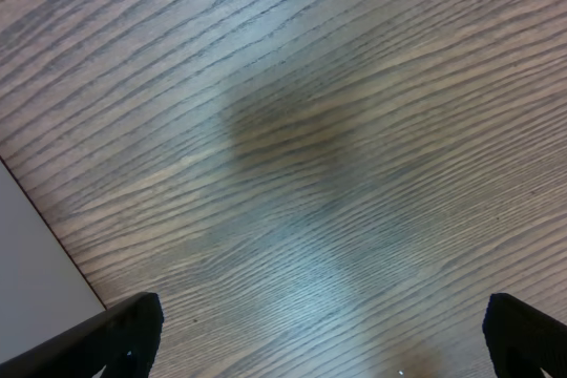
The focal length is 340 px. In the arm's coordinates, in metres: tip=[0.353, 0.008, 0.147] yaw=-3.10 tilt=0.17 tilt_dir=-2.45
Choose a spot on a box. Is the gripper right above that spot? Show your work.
Box: pixel (27, 267)
Where the gripper would land: (288, 168)
Offset right in the image ~ -0.162 m
Offset up in the image ~ -0.048 m
Image right, in the arm's axes = (cos(yaw), sin(yaw)) = (cos(-3.10), sin(-3.10)) = (-0.999, -0.042)
Image up, in the arm's axes = (-sin(yaw), cos(yaw)) = (0.042, -0.999)
Move = offset right * image right + offset up * image up = -0.162 * (-0.999, -0.042) + (-0.048) * (0.042, -0.999) = (0.160, 0.055) m
New position = tip + move = (0.353, 0.008) + (0.160, 0.055) = (0.513, 0.063) m
Length of the move = sqrt(0.160**2 + 0.055**2) = 0.169 m
Lined up (within 0.02 m)? 0.169 >= 0.02, so no
